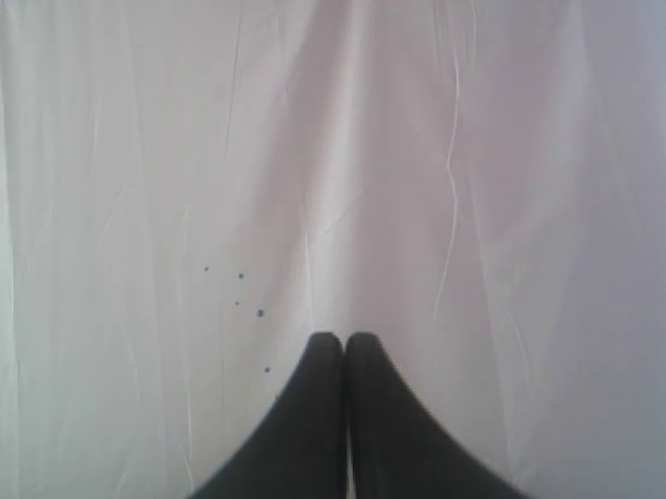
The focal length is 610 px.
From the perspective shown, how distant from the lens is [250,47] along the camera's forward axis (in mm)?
932

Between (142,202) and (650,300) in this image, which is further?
(142,202)

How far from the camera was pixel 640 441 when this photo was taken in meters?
0.742

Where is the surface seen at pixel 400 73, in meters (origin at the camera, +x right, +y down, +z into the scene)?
(0.096, -0.249, 0.853)

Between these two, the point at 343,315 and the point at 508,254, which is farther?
the point at 343,315

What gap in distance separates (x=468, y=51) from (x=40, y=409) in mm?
870

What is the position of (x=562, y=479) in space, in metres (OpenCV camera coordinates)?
(0.280, 0.280, 0.767)

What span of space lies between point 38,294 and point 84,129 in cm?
28.6

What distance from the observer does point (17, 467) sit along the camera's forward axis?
1026 mm

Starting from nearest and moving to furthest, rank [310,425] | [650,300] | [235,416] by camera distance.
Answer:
[310,425] < [650,300] < [235,416]

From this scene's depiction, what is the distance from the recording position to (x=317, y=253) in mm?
885

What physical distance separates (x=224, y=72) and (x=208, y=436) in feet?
1.822

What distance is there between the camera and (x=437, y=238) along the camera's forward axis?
827mm

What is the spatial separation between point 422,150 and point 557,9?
0.252m

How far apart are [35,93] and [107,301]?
393 millimetres

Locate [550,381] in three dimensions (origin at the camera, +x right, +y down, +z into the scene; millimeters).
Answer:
(270, 164, 775)

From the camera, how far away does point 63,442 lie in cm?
100.2

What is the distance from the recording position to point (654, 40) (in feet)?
2.481

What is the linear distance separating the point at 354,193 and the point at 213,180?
0.233 meters

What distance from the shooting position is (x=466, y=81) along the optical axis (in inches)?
32.50

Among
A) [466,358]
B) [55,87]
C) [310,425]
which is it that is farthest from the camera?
[55,87]

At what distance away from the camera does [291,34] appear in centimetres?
90.4

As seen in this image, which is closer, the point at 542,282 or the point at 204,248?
the point at 542,282
